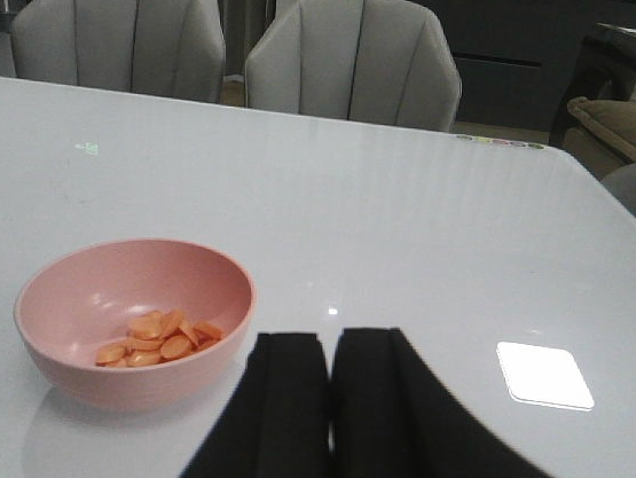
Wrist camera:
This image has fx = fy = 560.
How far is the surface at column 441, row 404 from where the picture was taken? 3.7 in
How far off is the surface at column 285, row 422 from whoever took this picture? 3.6 in
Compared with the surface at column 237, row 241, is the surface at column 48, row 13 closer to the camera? No
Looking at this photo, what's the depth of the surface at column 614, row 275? 21.8 in
